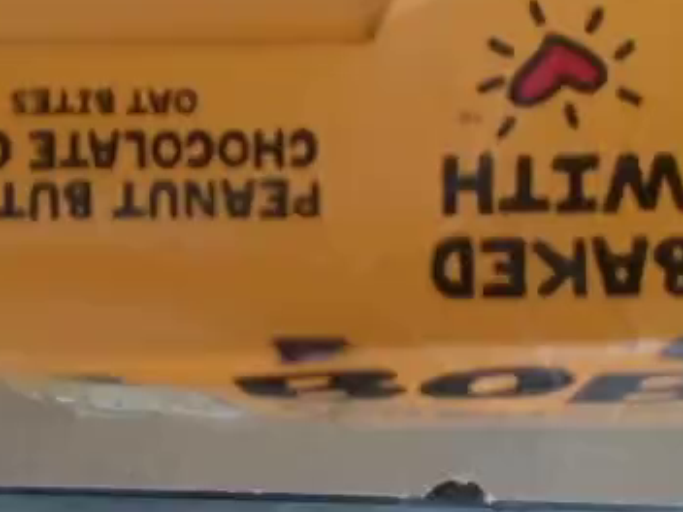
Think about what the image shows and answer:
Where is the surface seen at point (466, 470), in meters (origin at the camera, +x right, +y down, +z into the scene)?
(0.029, 0.049, 0.271)

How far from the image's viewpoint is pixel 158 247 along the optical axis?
5.01 inches

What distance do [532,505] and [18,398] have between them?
12.3 cm

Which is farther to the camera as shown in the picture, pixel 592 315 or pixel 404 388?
pixel 404 388

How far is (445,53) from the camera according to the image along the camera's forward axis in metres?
0.132

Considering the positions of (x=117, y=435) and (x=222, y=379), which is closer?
(x=222, y=379)

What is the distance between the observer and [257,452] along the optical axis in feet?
0.884

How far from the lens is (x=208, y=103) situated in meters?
0.130

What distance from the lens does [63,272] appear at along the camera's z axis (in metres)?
0.126

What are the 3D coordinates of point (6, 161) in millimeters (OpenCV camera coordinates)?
(-37, -10, 126)

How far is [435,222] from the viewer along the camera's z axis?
0.130m

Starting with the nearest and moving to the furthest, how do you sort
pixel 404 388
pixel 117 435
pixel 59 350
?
pixel 59 350 < pixel 404 388 < pixel 117 435

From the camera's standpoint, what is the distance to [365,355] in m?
0.129

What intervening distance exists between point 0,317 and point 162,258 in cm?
1.9

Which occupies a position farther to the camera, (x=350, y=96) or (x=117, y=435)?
(x=117, y=435)

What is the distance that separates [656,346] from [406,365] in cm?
2.7

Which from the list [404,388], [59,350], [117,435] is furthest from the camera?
[117,435]

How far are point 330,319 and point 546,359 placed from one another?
0.96 inches

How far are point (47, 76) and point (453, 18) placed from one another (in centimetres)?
4.6

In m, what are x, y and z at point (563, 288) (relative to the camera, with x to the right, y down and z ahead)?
(0.024, 0.004, 0.130)

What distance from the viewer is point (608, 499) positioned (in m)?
0.272

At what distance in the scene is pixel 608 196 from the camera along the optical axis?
0.431 feet
